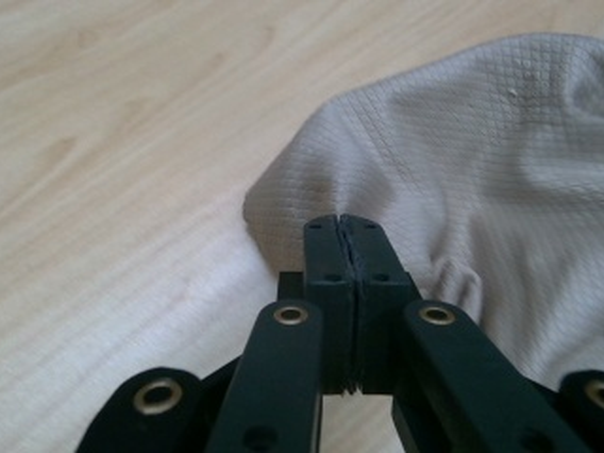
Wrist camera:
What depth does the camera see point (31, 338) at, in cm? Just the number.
14.4
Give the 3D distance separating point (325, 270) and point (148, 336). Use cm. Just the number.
9.0
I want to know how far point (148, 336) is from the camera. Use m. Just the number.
0.145
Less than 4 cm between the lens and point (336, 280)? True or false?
False.
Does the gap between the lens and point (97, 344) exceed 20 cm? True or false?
False.
